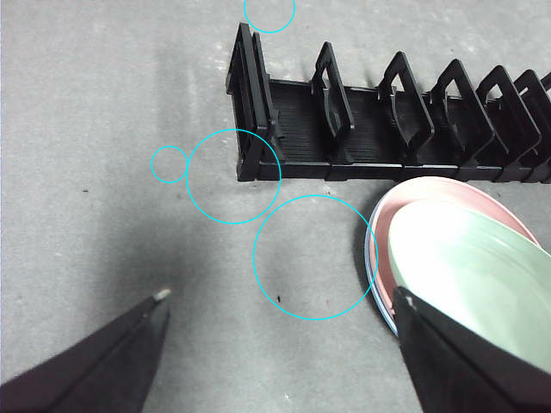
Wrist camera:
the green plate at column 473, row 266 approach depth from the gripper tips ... 247 millimetres.
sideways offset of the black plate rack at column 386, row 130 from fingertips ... 117 millimetres right.
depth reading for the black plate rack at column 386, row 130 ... 442 millimetres.
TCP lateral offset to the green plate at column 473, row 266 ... 193 millimetres right.
